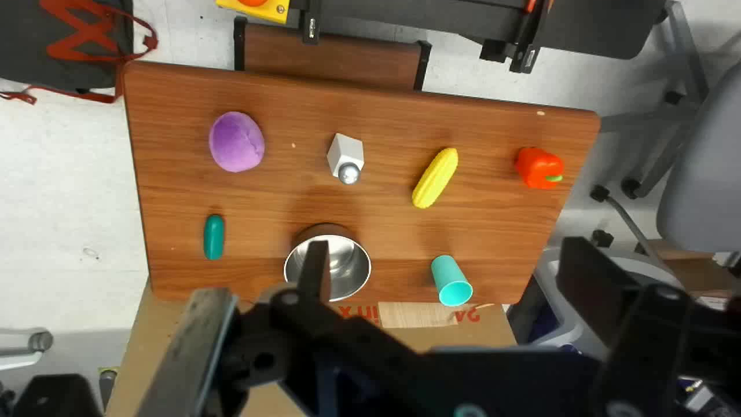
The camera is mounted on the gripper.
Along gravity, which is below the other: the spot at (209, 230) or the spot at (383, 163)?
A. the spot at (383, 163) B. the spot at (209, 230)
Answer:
A.
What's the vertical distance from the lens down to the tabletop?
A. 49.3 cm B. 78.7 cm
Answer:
A.
